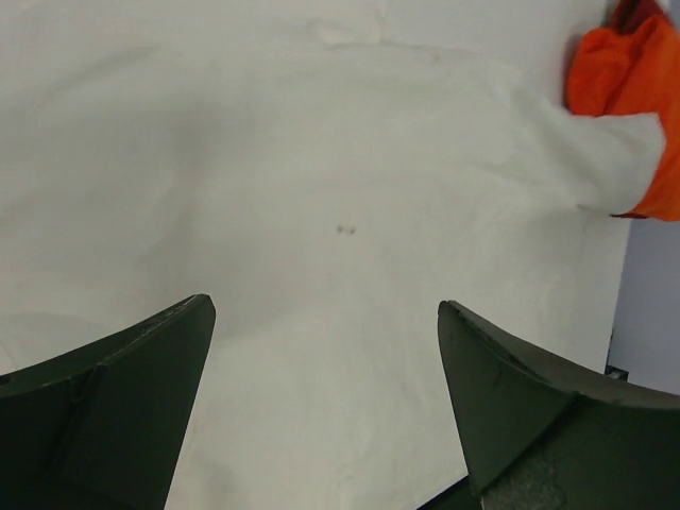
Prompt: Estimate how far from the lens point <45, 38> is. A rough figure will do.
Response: About 8 inches.

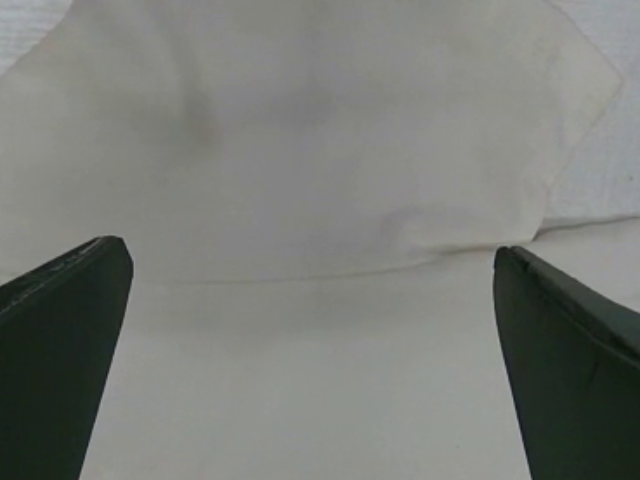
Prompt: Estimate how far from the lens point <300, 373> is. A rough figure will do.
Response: About 11 inches.

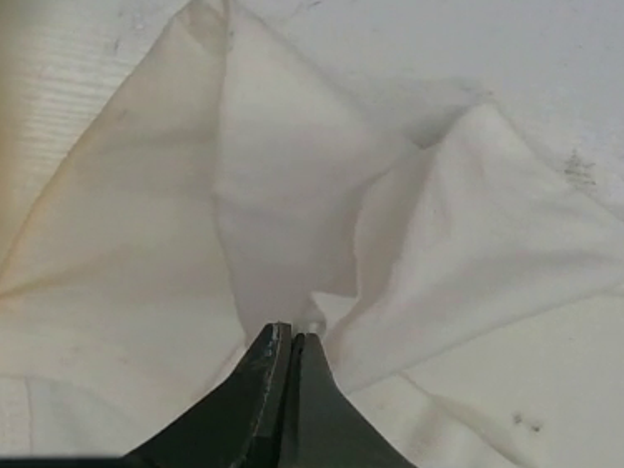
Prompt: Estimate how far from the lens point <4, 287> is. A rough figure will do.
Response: About 10 inches.

